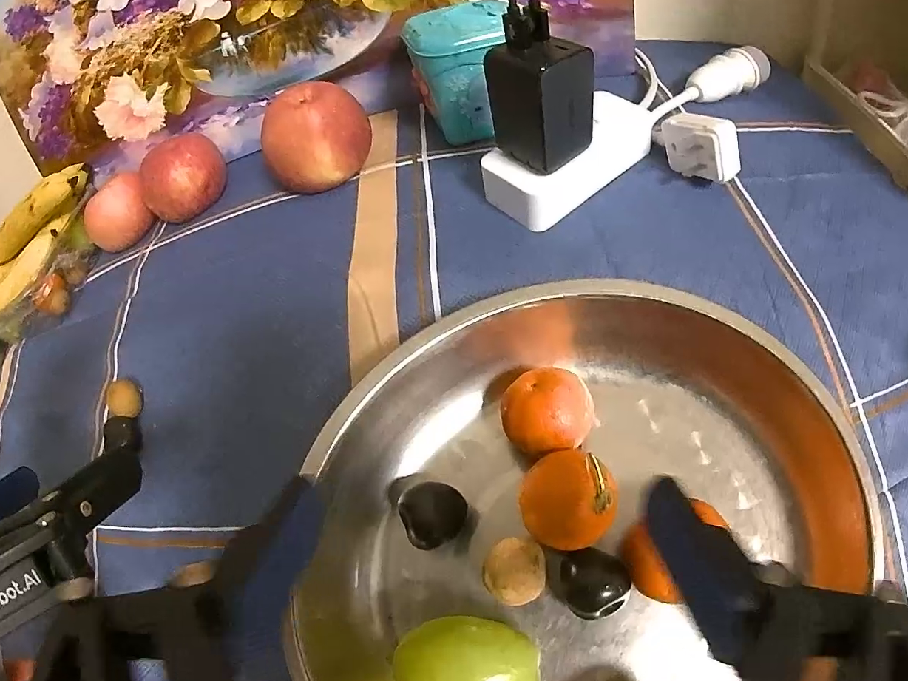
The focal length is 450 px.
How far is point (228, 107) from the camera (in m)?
0.30
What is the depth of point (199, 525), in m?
0.19
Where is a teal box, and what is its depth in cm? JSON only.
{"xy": [446, 42], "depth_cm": 22.1}
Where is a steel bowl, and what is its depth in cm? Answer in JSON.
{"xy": [702, 399], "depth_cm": 18.1}
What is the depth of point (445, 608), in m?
0.16
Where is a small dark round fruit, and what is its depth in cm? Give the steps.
Position in the image: (430, 509)
Edge pixels: (421, 481), (447, 542)
Size in the image = √((447 − 421)² + (542 − 481)²) = 66 px
True size ≈ 2.5 cm
Distance from the camera = focal length × true size / size in the image = 450 × 2.5 / 66 = 17.0 cm
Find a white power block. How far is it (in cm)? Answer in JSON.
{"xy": [533, 199], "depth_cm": 22.6}
